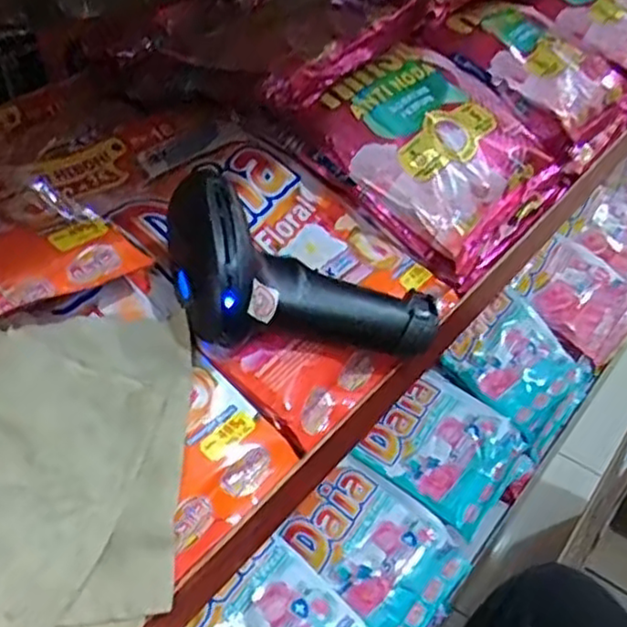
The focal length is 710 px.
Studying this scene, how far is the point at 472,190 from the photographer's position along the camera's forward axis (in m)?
0.521

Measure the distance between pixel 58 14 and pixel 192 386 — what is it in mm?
568

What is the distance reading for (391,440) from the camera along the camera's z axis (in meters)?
0.827

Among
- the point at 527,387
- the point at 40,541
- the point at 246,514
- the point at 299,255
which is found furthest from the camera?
the point at 527,387

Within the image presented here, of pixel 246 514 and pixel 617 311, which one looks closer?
pixel 246 514

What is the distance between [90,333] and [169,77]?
0.902ft

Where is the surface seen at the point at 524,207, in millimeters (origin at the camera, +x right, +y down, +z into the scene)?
(169, -85, 572)

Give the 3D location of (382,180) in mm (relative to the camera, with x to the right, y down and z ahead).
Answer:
(48, -91, 492)

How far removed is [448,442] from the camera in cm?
81.5

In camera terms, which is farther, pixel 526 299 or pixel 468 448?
pixel 526 299

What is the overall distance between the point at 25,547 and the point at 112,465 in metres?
0.056

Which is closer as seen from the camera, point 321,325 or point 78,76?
point 321,325

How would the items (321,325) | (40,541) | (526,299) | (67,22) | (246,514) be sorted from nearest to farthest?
(40,541) < (246,514) < (321,325) < (67,22) < (526,299)

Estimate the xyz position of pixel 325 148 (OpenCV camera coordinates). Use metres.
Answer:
(0.008, -0.114, 0.495)

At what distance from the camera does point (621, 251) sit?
1.068m

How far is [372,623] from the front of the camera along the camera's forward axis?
0.677 metres

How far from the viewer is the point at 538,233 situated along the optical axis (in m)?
0.631

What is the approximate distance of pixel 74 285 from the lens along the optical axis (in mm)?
371

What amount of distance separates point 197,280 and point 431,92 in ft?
0.897

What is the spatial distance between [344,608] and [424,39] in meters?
0.504

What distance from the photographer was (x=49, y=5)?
76.6cm

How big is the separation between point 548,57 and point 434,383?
405 mm

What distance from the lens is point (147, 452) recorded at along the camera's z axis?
35.5 cm
